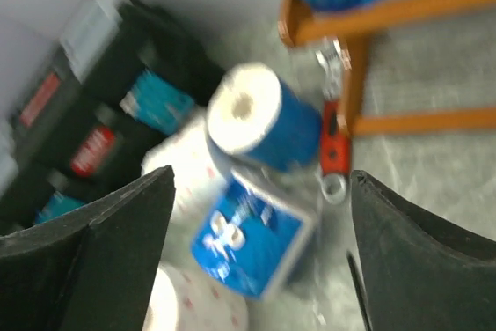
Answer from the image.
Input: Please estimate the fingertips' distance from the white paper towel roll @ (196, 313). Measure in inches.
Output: 12.4
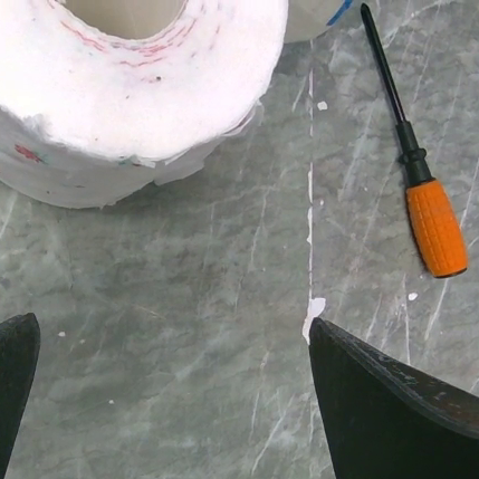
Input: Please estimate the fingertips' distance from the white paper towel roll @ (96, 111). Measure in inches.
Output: 2.6
